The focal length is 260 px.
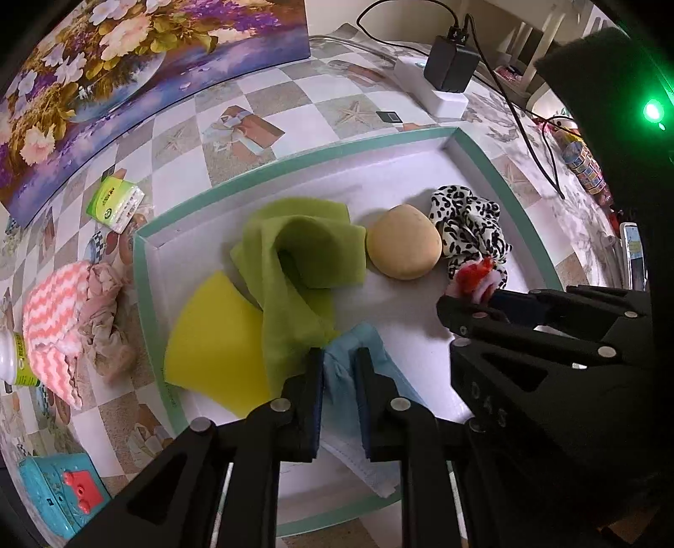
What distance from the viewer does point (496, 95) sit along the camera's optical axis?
272 mm

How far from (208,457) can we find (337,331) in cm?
11.6

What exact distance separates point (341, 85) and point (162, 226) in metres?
0.251

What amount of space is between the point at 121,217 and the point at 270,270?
0.191 m

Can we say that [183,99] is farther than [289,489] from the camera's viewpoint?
Yes

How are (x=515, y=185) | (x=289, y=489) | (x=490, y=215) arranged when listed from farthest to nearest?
(x=515, y=185) > (x=490, y=215) > (x=289, y=489)

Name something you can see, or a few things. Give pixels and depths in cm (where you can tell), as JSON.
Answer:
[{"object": "leopard-print scrunchie", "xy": [468, 228], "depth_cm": 15.7}, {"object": "beige cloth", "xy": [101, 321]}, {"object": "beige round puff", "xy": [403, 243], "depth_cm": 15.9}, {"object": "white bottle", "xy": [13, 358]}, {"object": "green tissue pack", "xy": [114, 202]}, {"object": "teal toy", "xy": [59, 493]}]

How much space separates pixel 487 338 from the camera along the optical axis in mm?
87

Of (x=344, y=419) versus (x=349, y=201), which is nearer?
(x=344, y=419)

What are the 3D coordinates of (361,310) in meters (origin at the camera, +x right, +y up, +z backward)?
(0.017, -0.014, -0.168)

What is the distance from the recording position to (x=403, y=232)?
0.159 meters

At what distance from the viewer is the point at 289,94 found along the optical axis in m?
0.229

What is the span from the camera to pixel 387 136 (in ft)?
0.588

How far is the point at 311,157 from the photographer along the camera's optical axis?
175 mm

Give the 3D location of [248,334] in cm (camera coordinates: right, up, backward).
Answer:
(-4.6, -2.4, -13.0)

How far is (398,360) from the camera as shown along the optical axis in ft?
0.528

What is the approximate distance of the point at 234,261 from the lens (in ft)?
0.552

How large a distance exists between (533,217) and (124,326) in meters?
0.393
